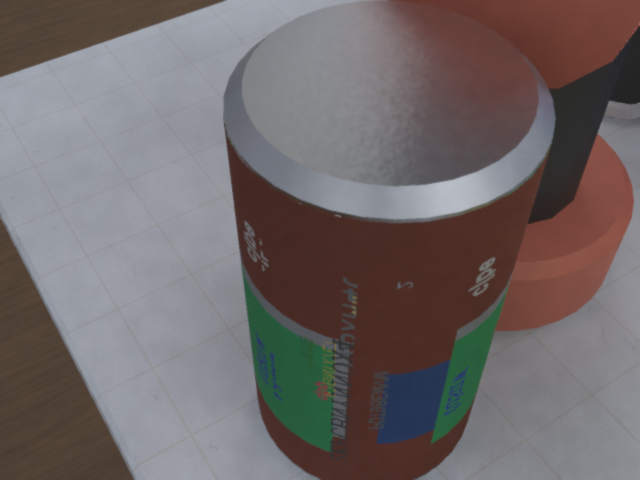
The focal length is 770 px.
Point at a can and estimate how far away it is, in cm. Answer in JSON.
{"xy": [379, 225], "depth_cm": 13.5}
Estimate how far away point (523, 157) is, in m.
0.141
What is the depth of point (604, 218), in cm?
24.6
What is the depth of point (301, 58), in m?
0.157
